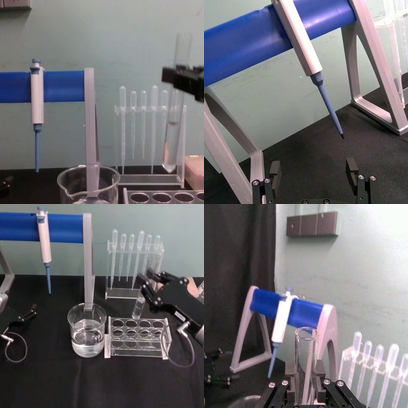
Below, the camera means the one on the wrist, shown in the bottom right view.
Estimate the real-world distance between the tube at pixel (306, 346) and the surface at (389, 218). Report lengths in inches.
27.2 inches
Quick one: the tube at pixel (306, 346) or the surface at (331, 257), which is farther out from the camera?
The surface at (331, 257)
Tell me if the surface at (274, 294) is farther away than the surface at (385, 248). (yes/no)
No
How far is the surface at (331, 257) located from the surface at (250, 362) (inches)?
21.2 inches
